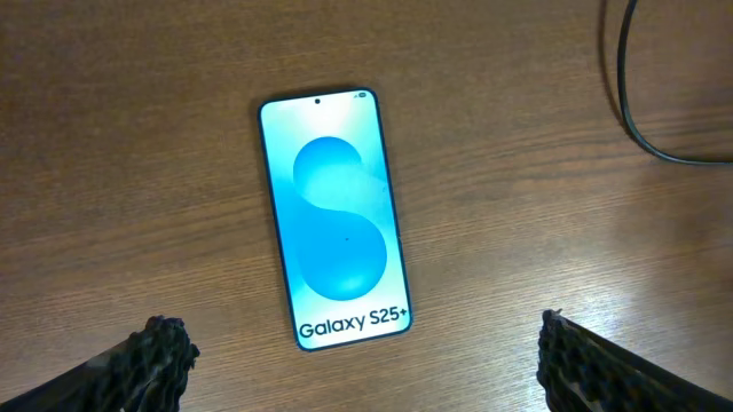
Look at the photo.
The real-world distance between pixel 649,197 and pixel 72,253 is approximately 15.3 inches.
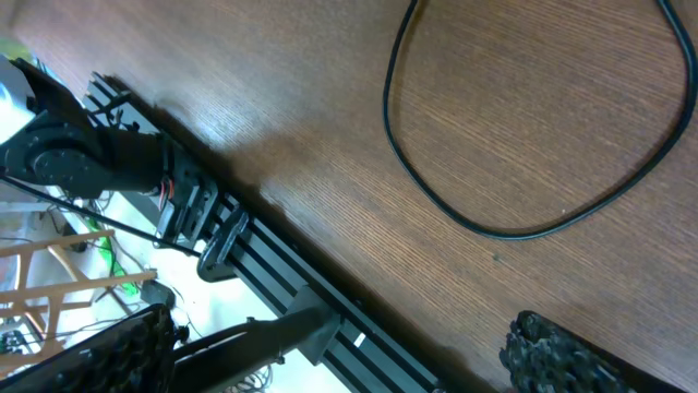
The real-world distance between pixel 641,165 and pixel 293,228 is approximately 10.2 inches.
